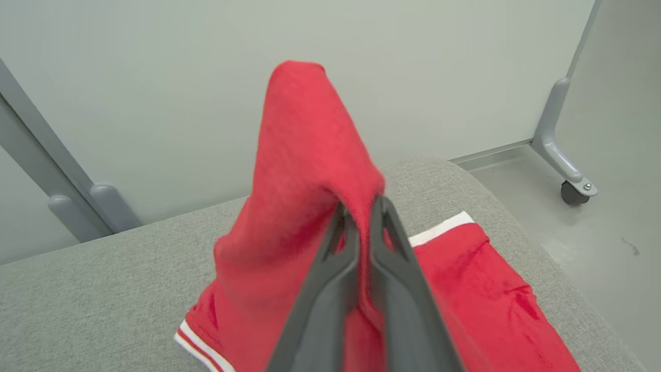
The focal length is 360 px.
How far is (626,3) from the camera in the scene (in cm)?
192.7

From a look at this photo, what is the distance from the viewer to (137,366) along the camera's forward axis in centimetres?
27.0

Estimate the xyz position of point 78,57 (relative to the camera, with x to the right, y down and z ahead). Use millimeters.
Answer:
(-348, -178, 496)

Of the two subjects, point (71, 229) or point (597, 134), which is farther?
point (597, 134)

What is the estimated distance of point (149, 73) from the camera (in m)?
0.536

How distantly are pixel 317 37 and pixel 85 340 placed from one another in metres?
0.490

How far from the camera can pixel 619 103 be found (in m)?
1.493

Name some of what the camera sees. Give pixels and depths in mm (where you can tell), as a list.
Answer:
- garment [300,209]
- caster [570,191]
- pale partition panel [250,28]: 532 mm

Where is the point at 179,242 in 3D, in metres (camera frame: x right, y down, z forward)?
(-0.148, 0.055, 0.358)

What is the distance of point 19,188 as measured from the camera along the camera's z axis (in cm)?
60.3

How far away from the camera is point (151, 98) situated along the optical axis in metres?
0.563

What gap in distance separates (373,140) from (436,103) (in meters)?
0.154

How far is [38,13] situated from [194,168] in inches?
12.42

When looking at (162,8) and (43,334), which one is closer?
(43,334)

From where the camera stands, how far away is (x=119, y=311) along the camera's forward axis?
11.98 inches

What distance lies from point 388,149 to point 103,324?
0.608m

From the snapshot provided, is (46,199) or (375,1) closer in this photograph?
(375,1)

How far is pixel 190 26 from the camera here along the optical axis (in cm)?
50.8
